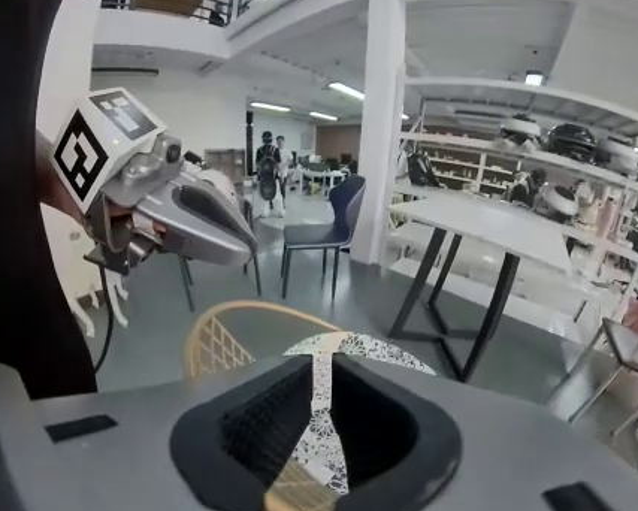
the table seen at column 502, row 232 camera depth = 27.9 inches
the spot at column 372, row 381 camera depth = 3.1 inches
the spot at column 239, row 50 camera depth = 76.1 inches
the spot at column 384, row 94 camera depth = 50.3 inches
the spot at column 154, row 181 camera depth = 6.5 inches
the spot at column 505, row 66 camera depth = 60.5 inches
